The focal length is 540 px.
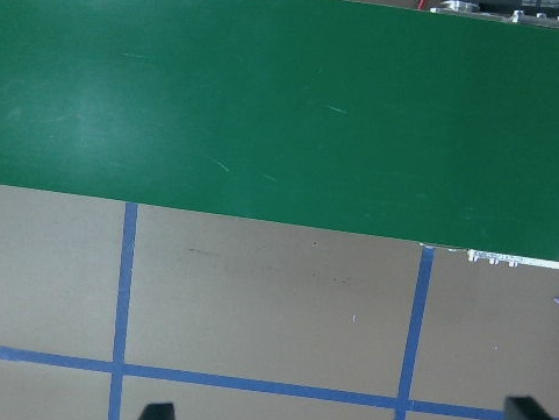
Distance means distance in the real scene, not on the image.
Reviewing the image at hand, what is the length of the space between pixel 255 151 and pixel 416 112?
11.0cm

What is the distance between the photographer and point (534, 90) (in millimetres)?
345

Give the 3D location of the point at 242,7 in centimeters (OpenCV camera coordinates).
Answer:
(-2.4, -13.0, 34.8)

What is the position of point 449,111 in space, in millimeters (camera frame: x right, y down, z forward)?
(112, -65, 350)

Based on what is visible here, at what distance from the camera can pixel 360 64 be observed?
348 mm

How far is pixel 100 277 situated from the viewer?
455mm

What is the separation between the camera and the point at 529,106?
1.139ft

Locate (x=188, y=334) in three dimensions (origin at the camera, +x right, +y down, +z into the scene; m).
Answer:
(-0.077, 0.105, 0.458)

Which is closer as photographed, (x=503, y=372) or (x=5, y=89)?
(x=5, y=89)

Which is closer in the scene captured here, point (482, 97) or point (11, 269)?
point (482, 97)

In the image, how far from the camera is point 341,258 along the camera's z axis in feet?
1.444

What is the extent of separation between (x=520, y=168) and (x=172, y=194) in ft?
0.767

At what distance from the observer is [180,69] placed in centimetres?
35.6

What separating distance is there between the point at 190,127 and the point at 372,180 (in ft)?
0.417

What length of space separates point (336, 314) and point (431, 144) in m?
0.170

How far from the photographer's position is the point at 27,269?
0.457m

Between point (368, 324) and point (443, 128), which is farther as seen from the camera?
point (368, 324)

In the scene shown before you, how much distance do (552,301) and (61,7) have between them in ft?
1.410

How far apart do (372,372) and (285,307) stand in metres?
0.093

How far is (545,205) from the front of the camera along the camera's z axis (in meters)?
0.356

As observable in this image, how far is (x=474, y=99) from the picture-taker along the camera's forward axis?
0.348 meters
